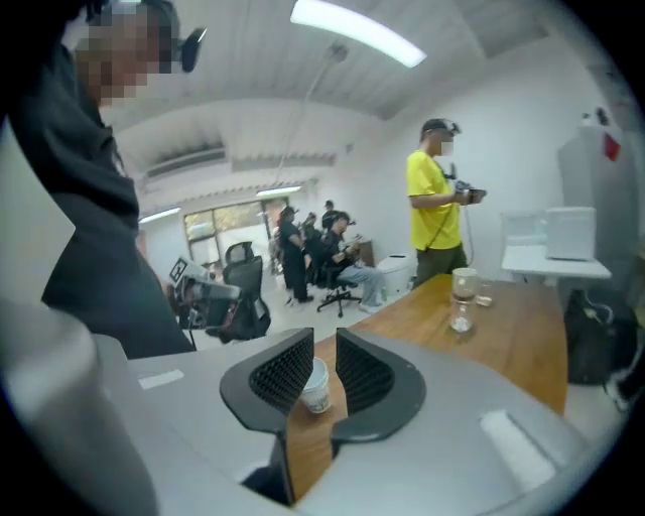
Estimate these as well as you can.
<question>The spot at (247, 158) — depth? Round it. Reply in plain English.</question>
<answer>9 feet.</answer>
<question>What distance separates the spot at (286, 324) from the camera? Round it. Reply in plain English.</question>
<answer>The spot at (286, 324) sits about 6 feet away.</answer>
<question>Which of these is closer to the viewer: the spot at (192, 223) or the spot at (288, 316)? Reply in plain English.</question>
<answer>The spot at (288, 316) is the nearer one.</answer>
<question>What's the range from the camera to the spot at (252, 266)? Round it. Reply in plain English.</question>
<answer>I'd estimate 4 feet.</answer>
<question>Straight-line distance, the spot at (252, 266) to the spot at (192, 223)? Round it. Reply in plain English.</question>
<answer>They're about 14 feet apart.</answer>
<question>Of the spot at (296, 133) and the spot at (464, 217), which is a longer way from the camera? Reply in plain English.</question>
<answer>The more distant is the spot at (296, 133).</answer>
